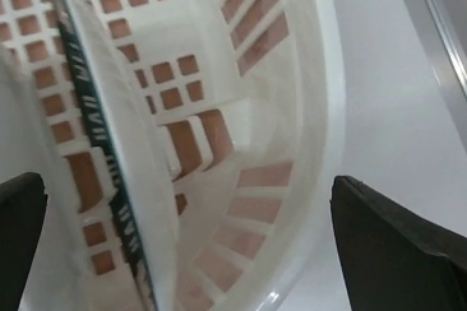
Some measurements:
Operator check: the plate @ (8, 144) left or right of TCP?
=> left
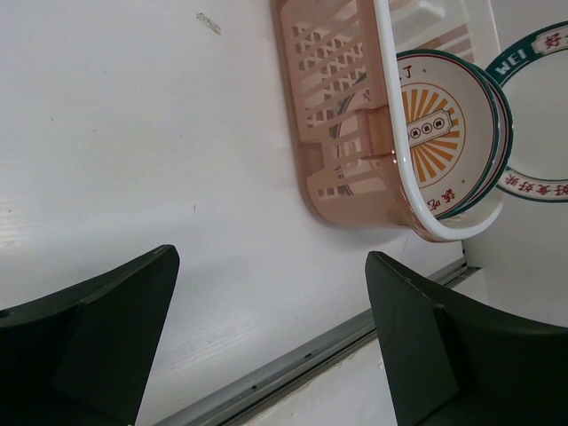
Operator check: the dish rack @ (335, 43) left or right of TCP?
=> right
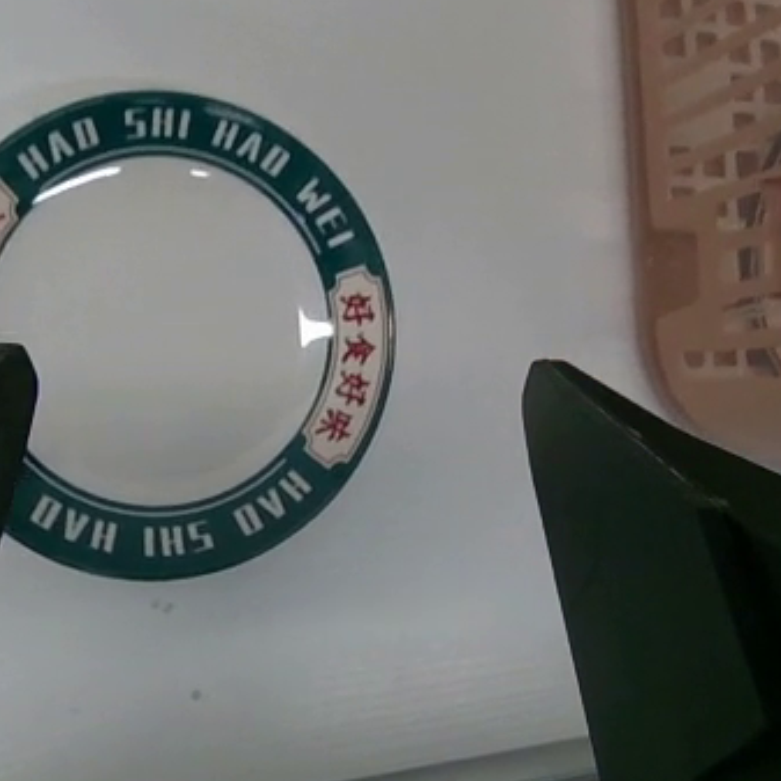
Operator check: the plate @ (184, 269) left or right of TCP?
=> left
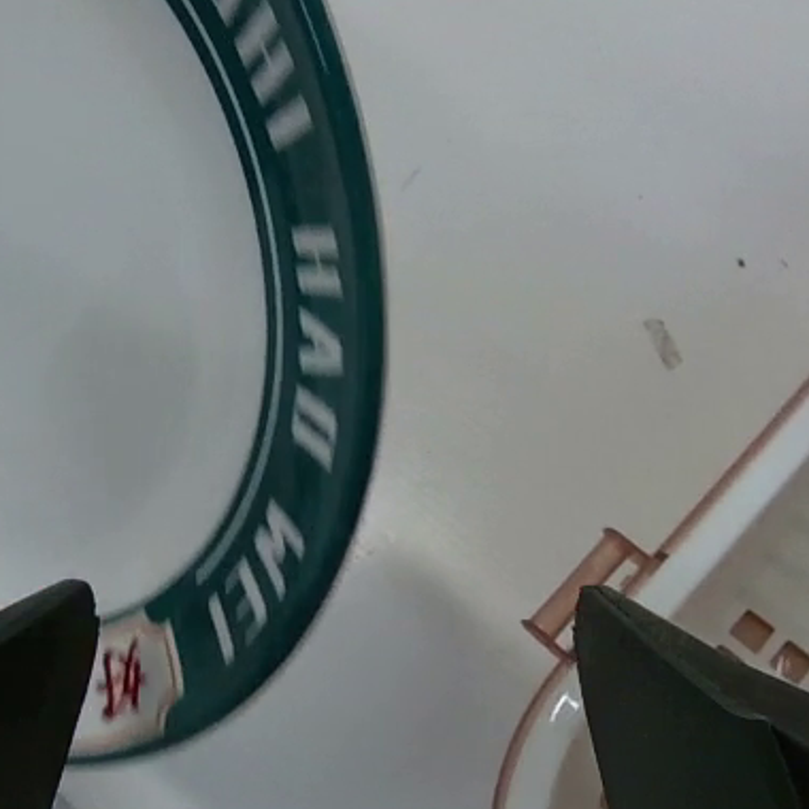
Operator check: the plate @ (26, 286) left or right of TCP?
=> left
